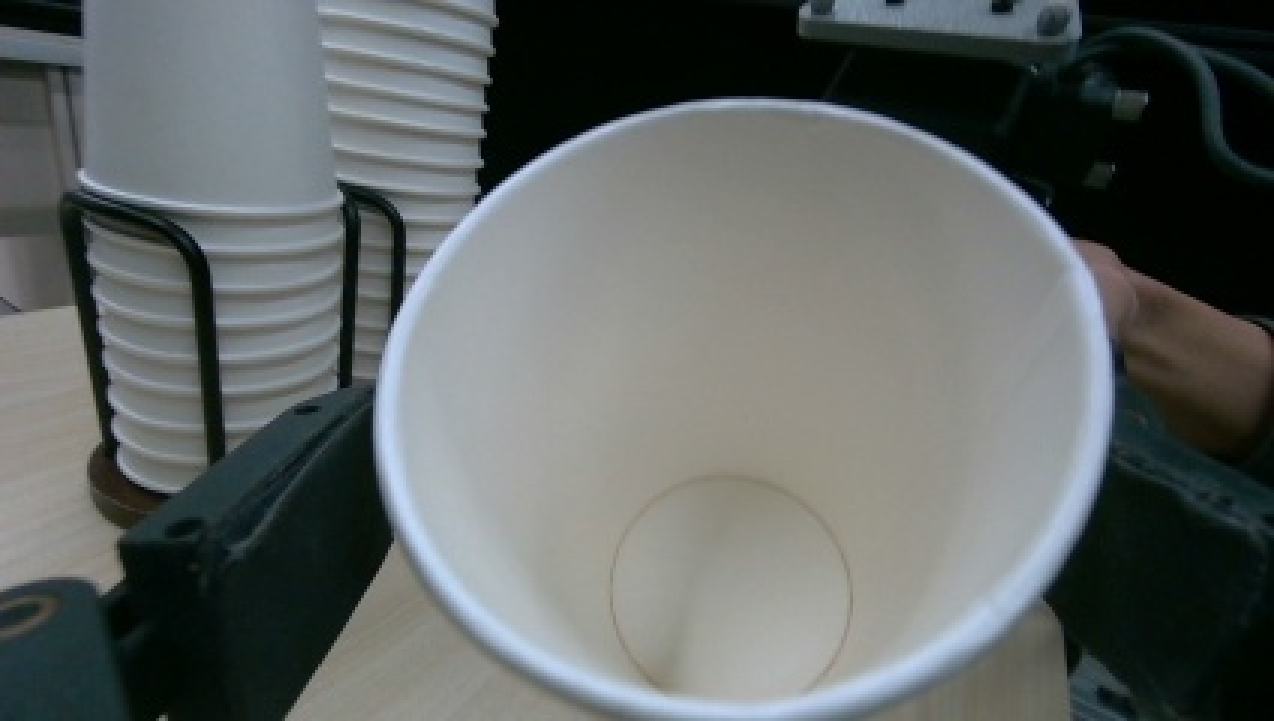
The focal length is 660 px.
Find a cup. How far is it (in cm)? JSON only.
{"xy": [746, 380], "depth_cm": 11.7}
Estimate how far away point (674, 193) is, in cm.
9.5
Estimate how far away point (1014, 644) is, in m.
0.29
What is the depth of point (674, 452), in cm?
13.5
